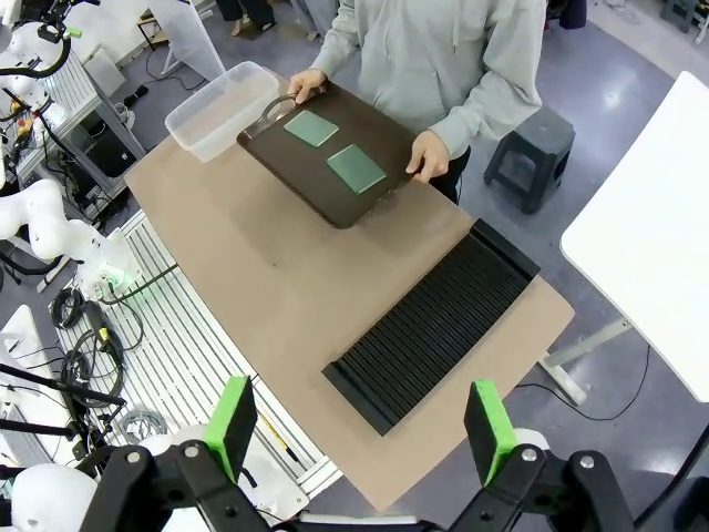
Operator: please estimate depth for the rack at (x=431, y=328)
Report lengths in cm.
Robot: Around 80 cm
Operator: How far is point (x=26, y=397) from me, looking through this camera? Report lengths in cm.
Robot: Around 97 cm
Operator: How far is point (x=597, y=47) from me, looking through this camera? Report lengths in cm.
Robot: Around 226 cm
Operator: How far is point (x=584, y=321) from where the picture was taken? Report lengths in cm.
Robot: Around 164 cm
